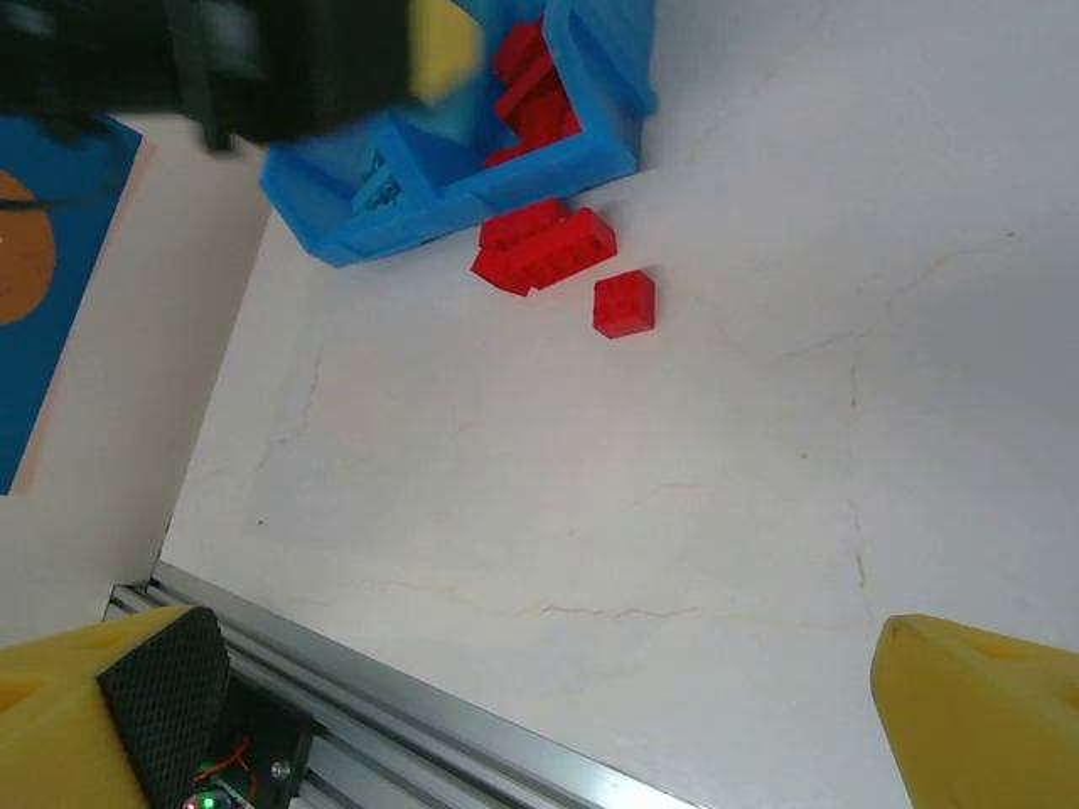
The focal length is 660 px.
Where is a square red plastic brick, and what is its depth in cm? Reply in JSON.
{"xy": [624, 312], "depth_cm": 38.4}
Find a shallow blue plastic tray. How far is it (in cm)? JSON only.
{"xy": [435, 194], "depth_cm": 46.7}
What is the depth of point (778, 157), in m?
0.372
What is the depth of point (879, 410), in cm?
30.0
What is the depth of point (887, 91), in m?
0.343
